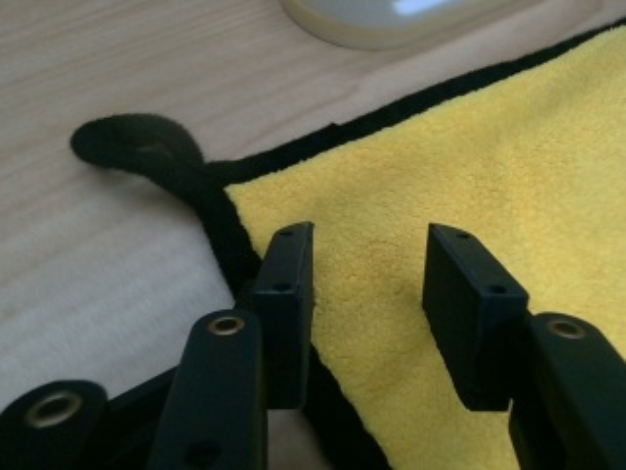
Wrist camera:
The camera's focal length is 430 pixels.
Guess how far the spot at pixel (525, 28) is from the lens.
Roughly 171 mm.
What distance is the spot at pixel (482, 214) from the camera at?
The camera is 128 mm from the spot at pixel (482, 214).
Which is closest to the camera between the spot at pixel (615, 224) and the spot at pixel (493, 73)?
That's the spot at pixel (615, 224).
